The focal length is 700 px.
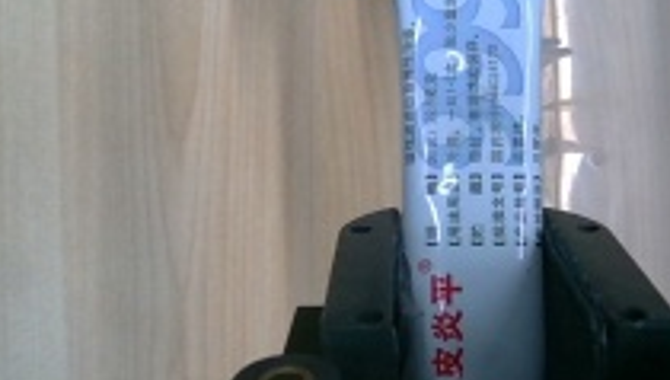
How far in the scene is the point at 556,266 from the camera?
3.32 inches

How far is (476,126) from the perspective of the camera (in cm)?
8.9

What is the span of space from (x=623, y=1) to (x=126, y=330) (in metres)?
0.22

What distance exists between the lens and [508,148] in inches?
3.49

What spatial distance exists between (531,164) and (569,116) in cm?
18.8

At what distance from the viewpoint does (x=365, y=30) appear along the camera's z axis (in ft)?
0.84

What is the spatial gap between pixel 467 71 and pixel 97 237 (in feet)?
0.61

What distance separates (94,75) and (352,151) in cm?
9.2

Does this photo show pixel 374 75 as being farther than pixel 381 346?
Yes

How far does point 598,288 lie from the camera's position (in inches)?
2.98

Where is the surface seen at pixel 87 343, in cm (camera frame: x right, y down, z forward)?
(-8.3, 5.2, 24.4)

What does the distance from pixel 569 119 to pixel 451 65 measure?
0.19 metres

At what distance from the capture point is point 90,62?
0.25 m

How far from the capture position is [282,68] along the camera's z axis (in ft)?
0.83

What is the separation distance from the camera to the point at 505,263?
88 millimetres

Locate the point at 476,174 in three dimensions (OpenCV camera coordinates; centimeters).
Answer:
(1.9, -0.2, 8.9)

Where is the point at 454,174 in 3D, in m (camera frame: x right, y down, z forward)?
(0.016, -0.002, 0.089)

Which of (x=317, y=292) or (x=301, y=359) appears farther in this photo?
(x=317, y=292)

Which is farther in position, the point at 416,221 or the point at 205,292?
the point at 205,292

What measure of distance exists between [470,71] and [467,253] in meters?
0.02

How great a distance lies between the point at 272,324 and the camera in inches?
9.86
